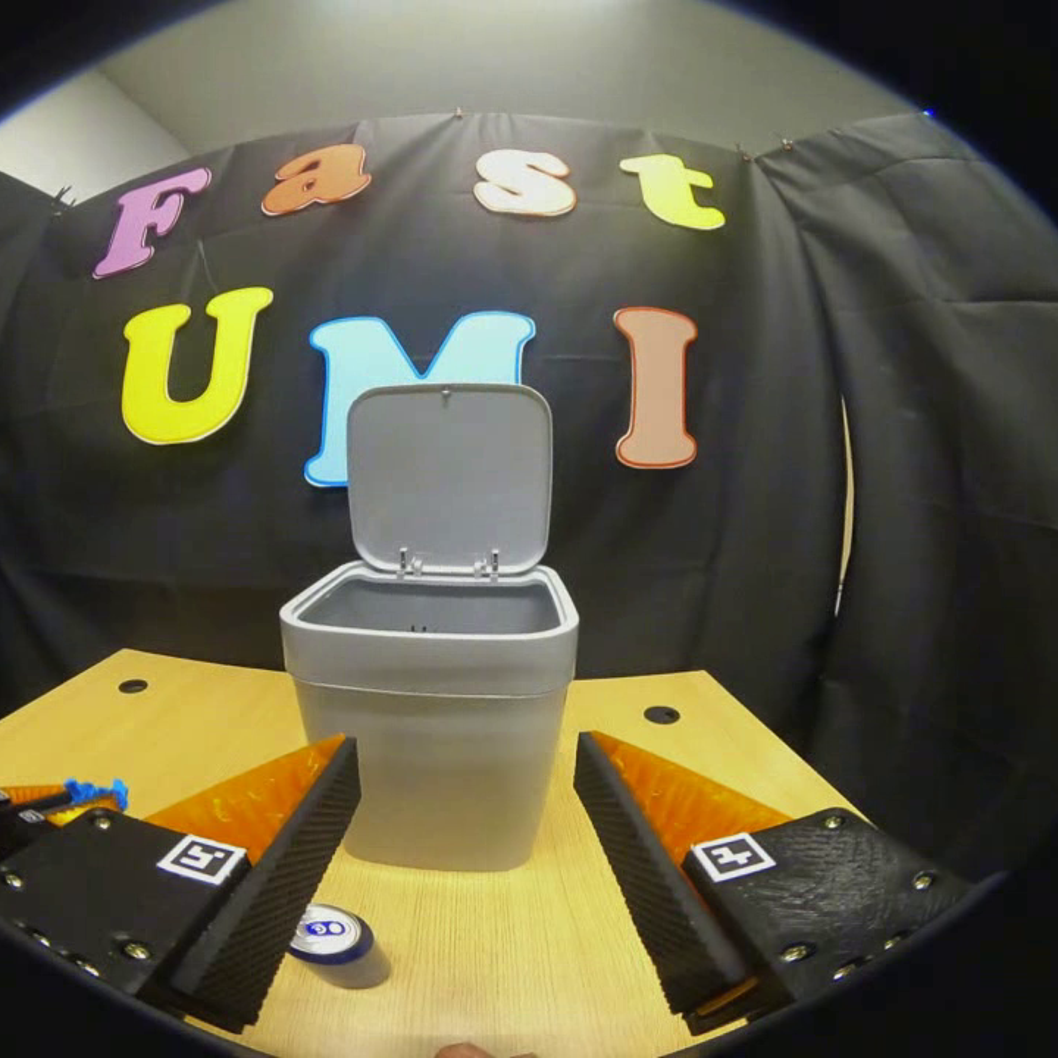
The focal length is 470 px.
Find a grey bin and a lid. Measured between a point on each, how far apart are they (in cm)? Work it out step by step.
Grey bin: at (453, 575), depth ~ 45.6 cm
Lid: at (445, 438), depth ~ 41.3 cm
Offset across the image ~ 14.3 cm
Depth offset = 45.6 - 41.3 = 4.3 cm
Straight-line distance = sqrt(offset across the image**2 + depth offset**2) = sqrt(14.3**2 + 4.3**2) = 14.9 cm
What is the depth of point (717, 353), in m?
0.655
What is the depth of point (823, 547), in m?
0.637
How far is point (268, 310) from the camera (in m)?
0.624
